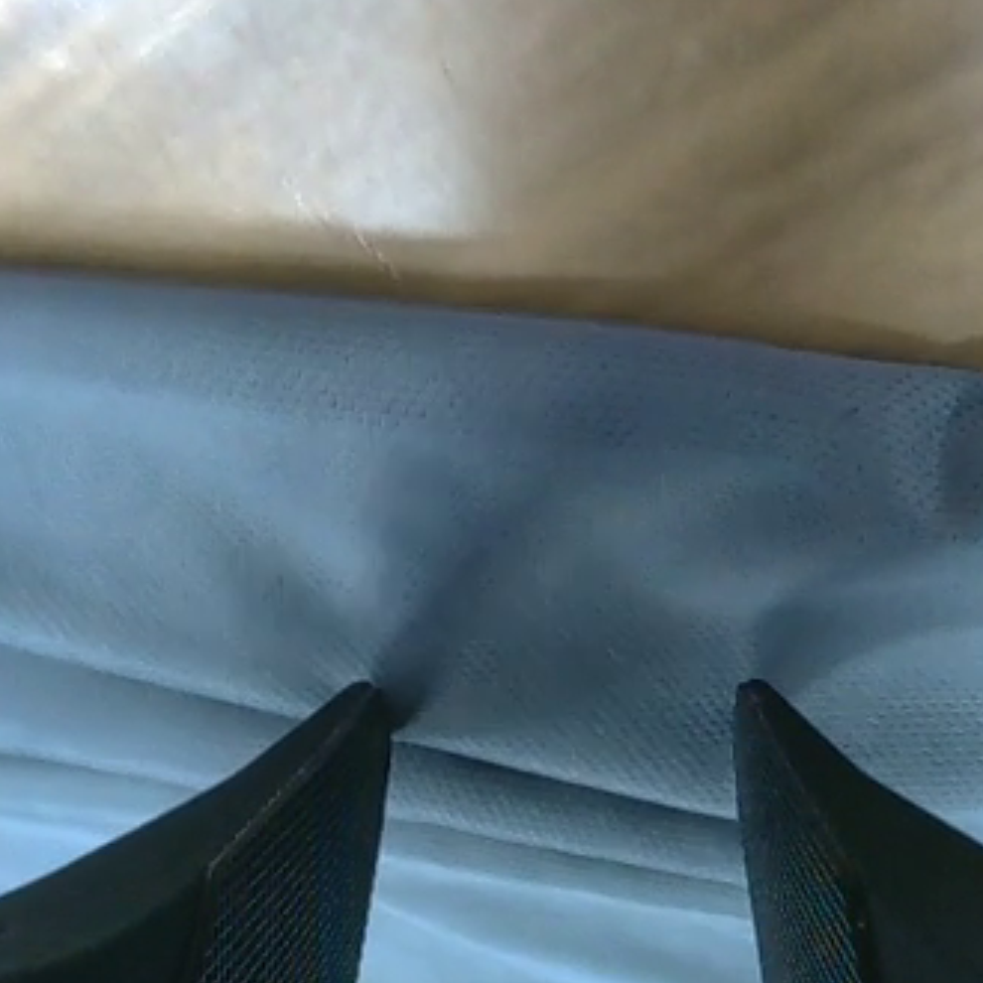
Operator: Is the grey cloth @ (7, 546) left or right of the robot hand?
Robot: left
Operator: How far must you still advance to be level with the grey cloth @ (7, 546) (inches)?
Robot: roughly 1 inch
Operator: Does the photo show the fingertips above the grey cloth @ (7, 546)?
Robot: no
